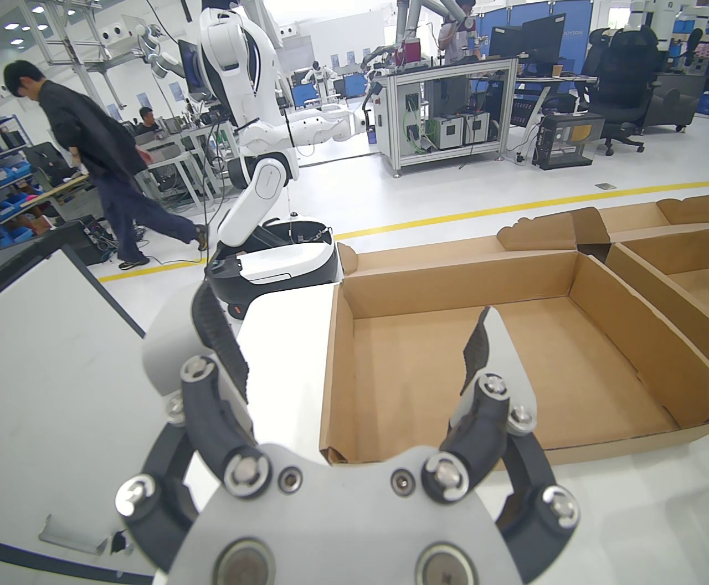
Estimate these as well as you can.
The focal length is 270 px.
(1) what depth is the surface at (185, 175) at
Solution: 291.9 cm
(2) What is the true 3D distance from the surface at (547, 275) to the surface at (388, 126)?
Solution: 280.2 cm
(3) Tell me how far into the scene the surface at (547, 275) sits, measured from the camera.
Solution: 33.7 cm
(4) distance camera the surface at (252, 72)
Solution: 89.7 cm
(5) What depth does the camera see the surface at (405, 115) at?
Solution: 255.0 cm
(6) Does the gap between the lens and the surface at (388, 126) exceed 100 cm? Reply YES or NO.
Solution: YES
